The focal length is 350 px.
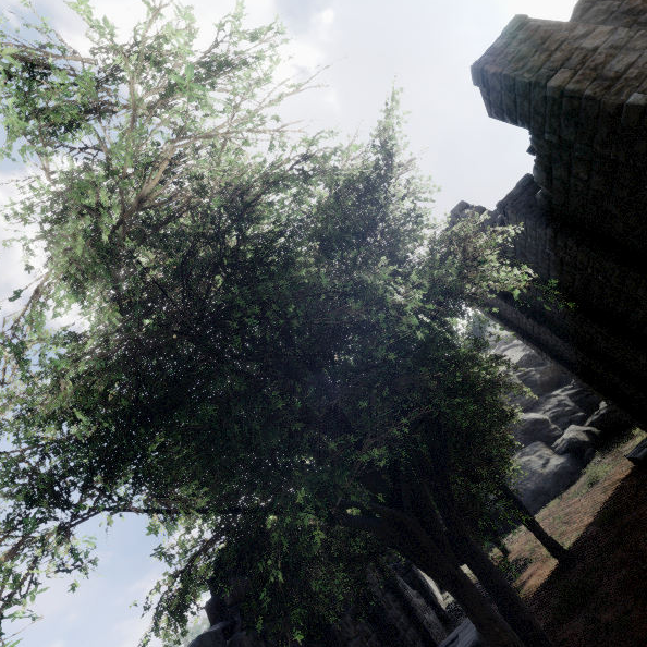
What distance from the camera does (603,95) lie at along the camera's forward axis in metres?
5.81

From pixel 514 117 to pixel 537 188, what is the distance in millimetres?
4116

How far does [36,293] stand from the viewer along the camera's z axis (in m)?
2.30

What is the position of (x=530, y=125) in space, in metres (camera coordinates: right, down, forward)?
(4.40, -4.23, 7.48)

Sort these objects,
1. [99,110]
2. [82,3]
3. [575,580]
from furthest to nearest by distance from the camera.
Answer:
1. [575,580]
2. [99,110]
3. [82,3]

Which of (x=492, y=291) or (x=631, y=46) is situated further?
(x=492, y=291)

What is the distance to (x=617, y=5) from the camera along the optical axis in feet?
21.2

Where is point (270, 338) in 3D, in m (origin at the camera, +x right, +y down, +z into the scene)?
(-0.62, 0.16, 3.99)

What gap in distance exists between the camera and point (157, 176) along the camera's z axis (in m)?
2.00

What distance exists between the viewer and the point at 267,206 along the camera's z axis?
12.0 feet

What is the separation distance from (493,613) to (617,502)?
50.1ft

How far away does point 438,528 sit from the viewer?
18.8 ft

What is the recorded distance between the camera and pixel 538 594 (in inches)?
541

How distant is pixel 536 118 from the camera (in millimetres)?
7192

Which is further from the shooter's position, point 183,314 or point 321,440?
point 321,440

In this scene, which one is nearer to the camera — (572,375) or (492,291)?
(492,291)

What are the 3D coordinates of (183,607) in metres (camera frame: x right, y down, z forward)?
(-1.71, 3.42, 4.23)

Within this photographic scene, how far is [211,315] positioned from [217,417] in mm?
1332

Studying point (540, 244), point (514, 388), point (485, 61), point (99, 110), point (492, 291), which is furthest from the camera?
point (492, 291)

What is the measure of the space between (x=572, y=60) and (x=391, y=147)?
3.45 meters

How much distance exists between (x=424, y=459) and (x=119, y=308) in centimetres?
637

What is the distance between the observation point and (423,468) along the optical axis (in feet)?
23.4

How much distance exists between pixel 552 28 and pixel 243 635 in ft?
39.3
